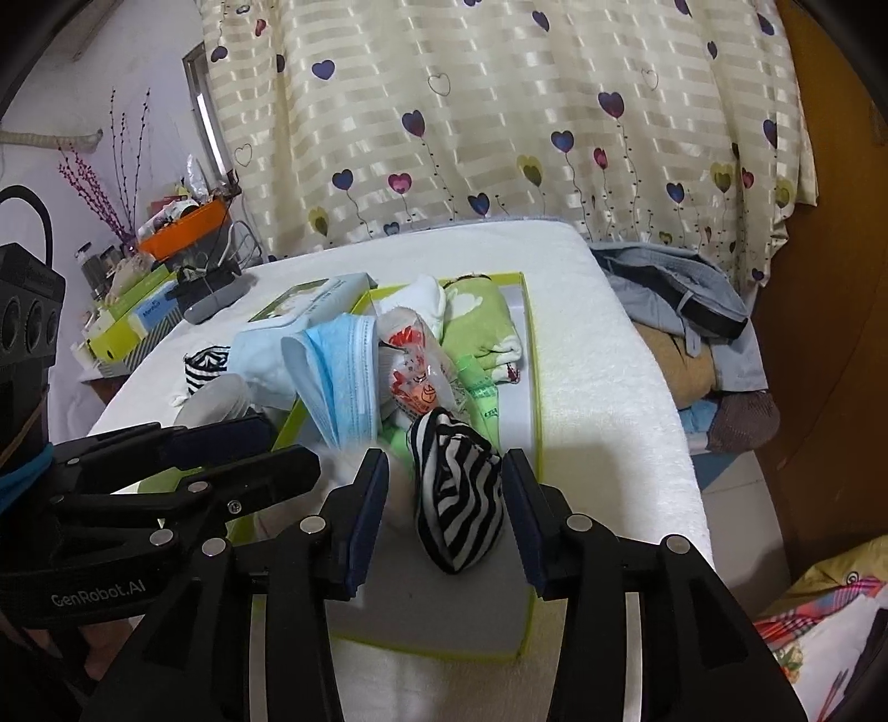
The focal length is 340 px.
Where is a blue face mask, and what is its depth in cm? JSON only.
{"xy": [328, 359], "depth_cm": 17.6}
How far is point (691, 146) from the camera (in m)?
0.461
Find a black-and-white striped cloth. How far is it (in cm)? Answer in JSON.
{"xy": [208, 364], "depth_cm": 30.7}
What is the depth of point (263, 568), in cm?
6.5
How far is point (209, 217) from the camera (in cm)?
70.7
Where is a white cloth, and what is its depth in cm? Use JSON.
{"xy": [615, 450], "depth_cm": 17.5}
